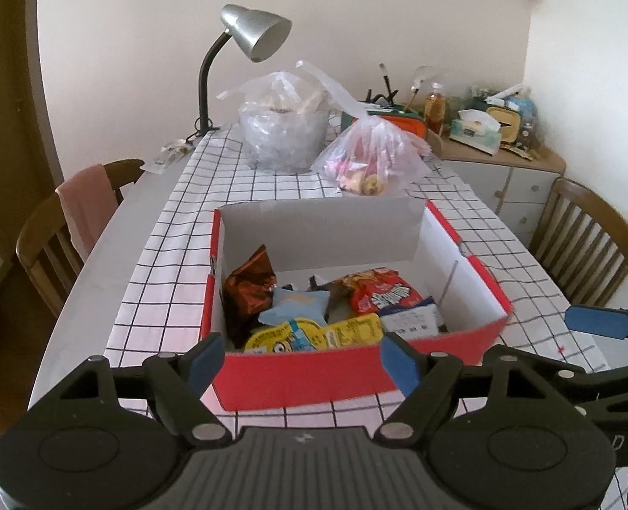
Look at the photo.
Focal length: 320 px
Verify: the yellow Minion packet @ (314, 338) has smaller depth from the camera than the cluttered sideboard @ (504, 165).
1. Yes 2. No
=> 1
Work out whether the light blue packet @ (296, 308) or the brown foil bag @ (249, 291) is the more distant one.
1. the brown foil bag 2. the light blue packet
=> 1
Measure how far the yellow Minion packet @ (314, 338) and the light blue packet @ (296, 308) are from each other.
1. 0.6 inches 2. 2.8 inches 3. 1.3 inches
=> 3
Which one is less deep in the scene, the small white packet @ (410, 320) or the silver desk lamp @ (256, 34)?
1. the silver desk lamp 2. the small white packet
=> 2
